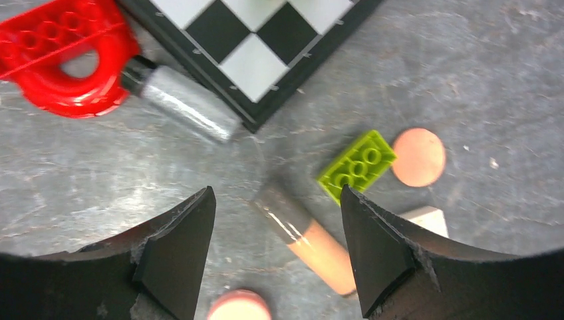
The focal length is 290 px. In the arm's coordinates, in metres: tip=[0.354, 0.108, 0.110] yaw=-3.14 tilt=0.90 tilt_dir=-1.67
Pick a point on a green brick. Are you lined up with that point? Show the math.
Green brick: pixel (359, 166)
Going straight down, the gripper lands at: (263, 180)
Gap right in the picture: about 0.079 m
Gap up in the picture: about 0.013 m
Picture right, in the arm's axes = (cos(yaw), sin(yaw)) = (cos(-3.14), sin(-3.14)) = (-1.000, -0.002)
Picture up, in the arm's axes = (-sin(yaw), cos(yaw)) = (0.002, -1.000)
Move = gap right * picture right + gap up * picture up = 0.079 * (-1.000, -0.002) + 0.013 * (0.002, -1.000) = (-0.079, -0.013) m
New position = tip + move = (0.354, 0.108) + (-0.079, -0.013) = (0.275, 0.095) m
Length of the move = sqrt((-0.079)^2 + (-0.013)^2) = 0.080 m
Lined up (within 0.02 m)? 0.080 >= 0.02, so no
